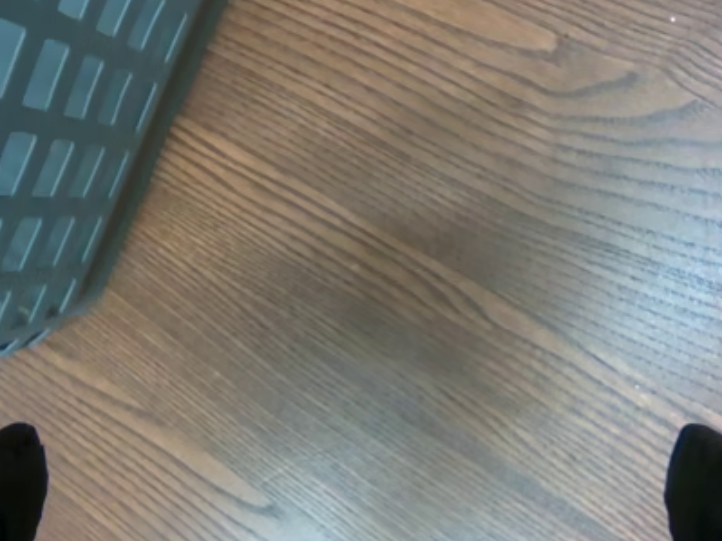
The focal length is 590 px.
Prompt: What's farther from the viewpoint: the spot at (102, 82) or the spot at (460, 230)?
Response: spot at (460, 230)

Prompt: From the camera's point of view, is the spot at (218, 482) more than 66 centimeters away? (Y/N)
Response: N

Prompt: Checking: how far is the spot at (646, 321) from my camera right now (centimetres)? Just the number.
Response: 27.8

